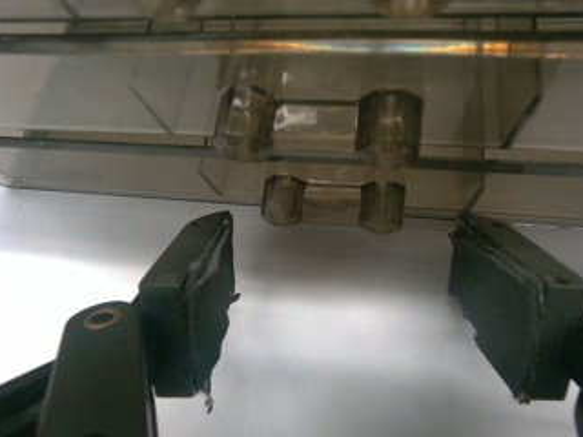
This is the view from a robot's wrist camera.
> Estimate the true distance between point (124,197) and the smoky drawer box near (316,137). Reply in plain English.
The real-world distance between point (124,197) and the smoky drawer box near (316,137) is approximately 0.085 m.
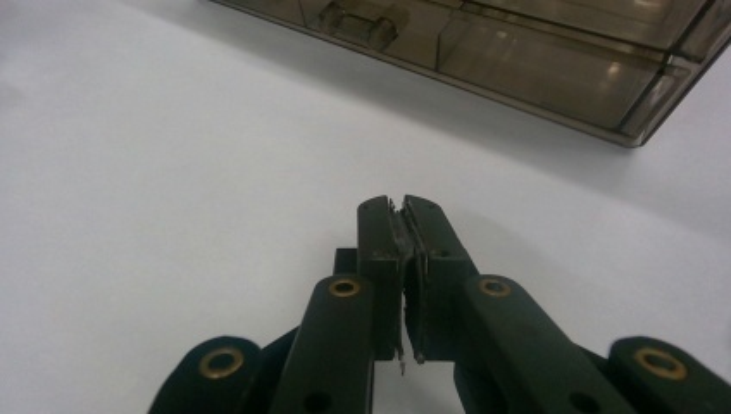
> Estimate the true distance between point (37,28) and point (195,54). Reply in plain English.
The real-world distance between point (37,28) and point (195,54) is approximately 0.115 m.
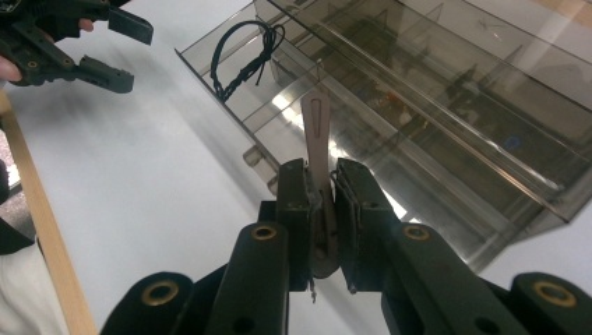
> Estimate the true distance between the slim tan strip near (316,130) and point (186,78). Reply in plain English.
The real-world distance between the slim tan strip near (316,130) and point (186,78) is approximately 0.272 m.
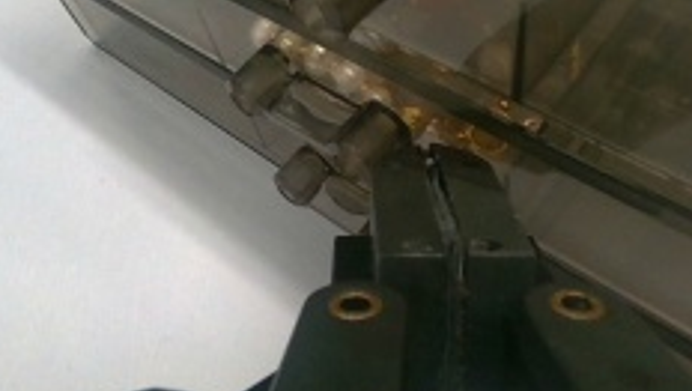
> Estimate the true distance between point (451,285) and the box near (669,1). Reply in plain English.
The real-world distance between point (451,285) and the box near (669,1) is approximately 0.038 m.
